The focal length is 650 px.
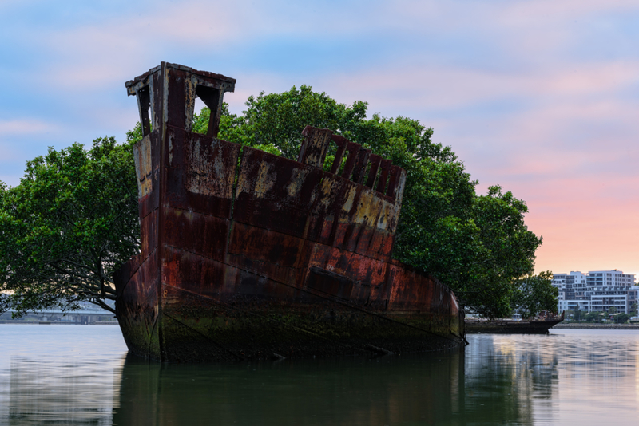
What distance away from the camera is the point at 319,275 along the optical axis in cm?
1655

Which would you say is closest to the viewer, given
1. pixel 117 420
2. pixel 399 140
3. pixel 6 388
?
pixel 117 420

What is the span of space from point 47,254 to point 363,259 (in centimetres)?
1144

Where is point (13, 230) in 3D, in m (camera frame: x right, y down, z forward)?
(-10.53, 0.62, 22.47)

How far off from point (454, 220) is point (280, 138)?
10855 mm

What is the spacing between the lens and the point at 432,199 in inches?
1070

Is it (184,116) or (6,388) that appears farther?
(184,116)

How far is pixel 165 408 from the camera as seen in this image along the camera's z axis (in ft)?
29.2

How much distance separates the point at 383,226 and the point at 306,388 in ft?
25.2

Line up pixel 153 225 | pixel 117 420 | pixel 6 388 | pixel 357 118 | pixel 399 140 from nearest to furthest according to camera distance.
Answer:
pixel 117 420 → pixel 6 388 → pixel 153 225 → pixel 399 140 → pixel 357 118

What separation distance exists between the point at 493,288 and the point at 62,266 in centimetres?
1926

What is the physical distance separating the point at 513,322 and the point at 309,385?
7218cm

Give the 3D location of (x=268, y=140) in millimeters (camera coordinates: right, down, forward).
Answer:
(-2605, -3753, 33562)

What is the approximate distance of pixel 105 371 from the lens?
15.4m

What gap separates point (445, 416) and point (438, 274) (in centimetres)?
1823

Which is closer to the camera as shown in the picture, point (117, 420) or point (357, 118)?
point (117, 420)

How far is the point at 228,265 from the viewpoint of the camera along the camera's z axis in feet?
50.0

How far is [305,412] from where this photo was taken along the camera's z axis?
8695mm

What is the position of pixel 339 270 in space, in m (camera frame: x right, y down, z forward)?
(0.53, 1.50, 16.94)

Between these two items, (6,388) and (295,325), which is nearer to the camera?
(6,388)

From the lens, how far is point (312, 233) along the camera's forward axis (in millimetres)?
16188

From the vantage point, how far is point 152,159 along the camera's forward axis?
15.4 m

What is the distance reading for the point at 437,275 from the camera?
26578 millimetres
